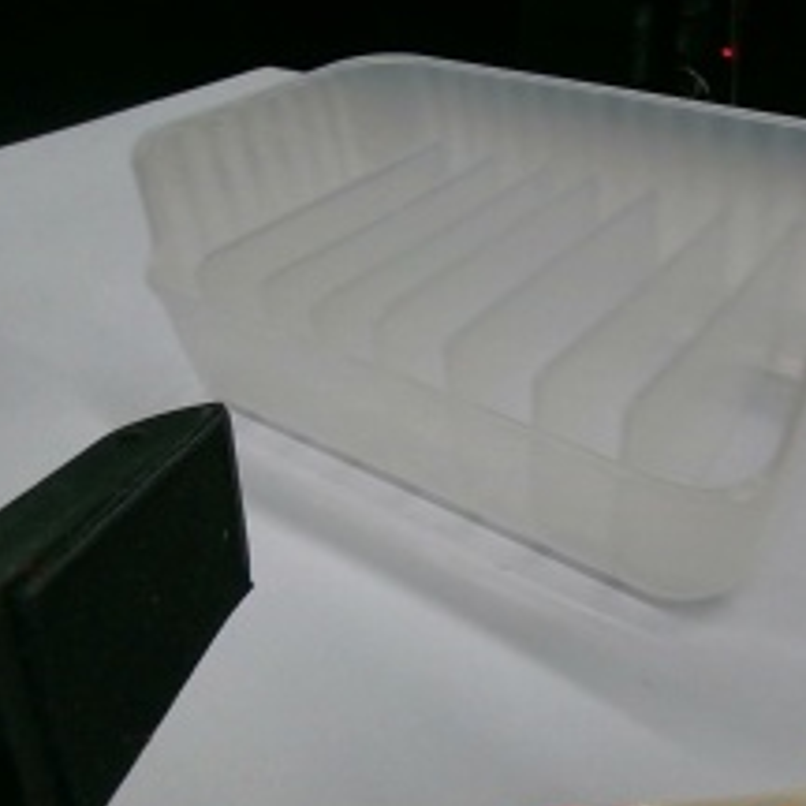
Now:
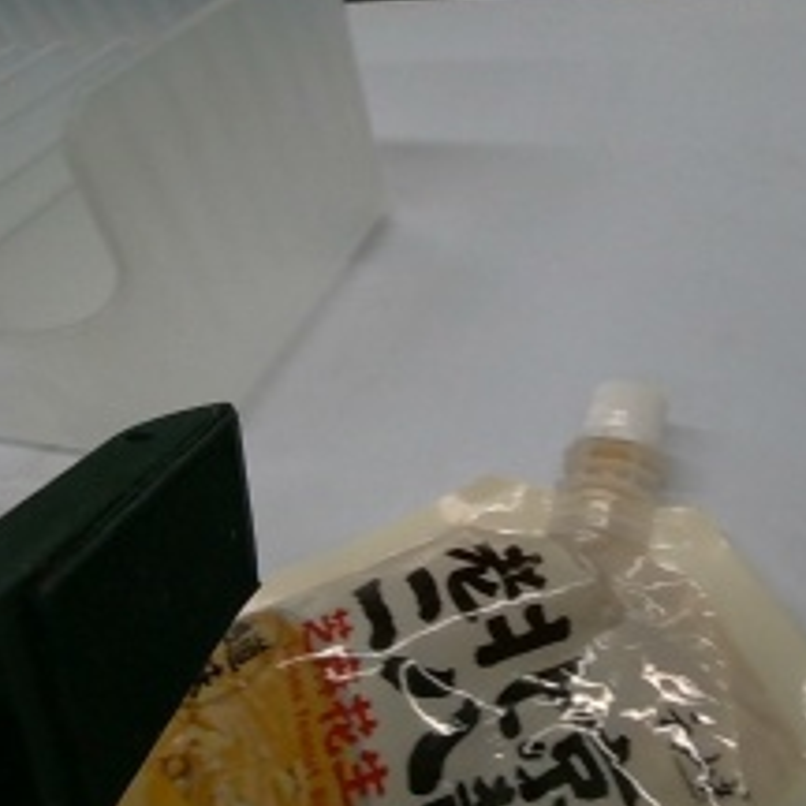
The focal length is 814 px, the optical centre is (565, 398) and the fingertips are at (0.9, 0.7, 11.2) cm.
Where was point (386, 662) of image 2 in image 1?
out of view
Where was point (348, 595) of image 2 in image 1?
out of view
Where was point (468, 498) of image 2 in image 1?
out of view
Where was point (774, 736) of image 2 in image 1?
out of view
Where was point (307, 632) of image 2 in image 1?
out of view
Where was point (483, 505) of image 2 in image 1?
out of view
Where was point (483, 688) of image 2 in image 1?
out of view
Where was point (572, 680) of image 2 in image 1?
out of view
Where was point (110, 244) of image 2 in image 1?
[787, 425]
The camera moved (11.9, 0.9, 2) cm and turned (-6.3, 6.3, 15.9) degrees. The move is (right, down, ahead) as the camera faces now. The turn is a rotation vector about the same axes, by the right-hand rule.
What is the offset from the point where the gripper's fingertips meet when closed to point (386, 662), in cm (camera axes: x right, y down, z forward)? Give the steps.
In image 1: out of view, so can't triangulate
Depth by eye: about 13.9 cm
Right of the camera = (x - centre x) * depth / focal length = (386 - 565) * 13.9 / 814 = -3.1 cm
Down from the camera = (y - centre y) * depth / focal length = (662 - 398) * 13.9 / 814 = 4.5 cm
Offset = (right, down, depth) - fingertips = (-3.1, 4.5, 13.9) - (0.9, 0.7, 11.2) = (-4.0, 3.8, 2.7) cm
Would the fingertips close on that exact spot? no
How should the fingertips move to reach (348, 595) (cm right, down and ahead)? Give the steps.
In image 1: out of view, so can't triangulate
Depth by eye: about 15.4 cm
Right of the camera = (x - centre x) * depth / focal length = (348 - 565) * 15.4 / 814 = -4.1 cm
Down from the camera = (y - centre y) * depth / focal length = (595 - 398) * 15.4 / 814 = 3.7 cm
Offset = (right, down, depth) - fingertips = (-4.1, 3.7, 15.4) - (0.9, 0.7, 11.2) = (-5.0, 3.0, 4.2) cm
Would the fingertips close on that exact spot? no
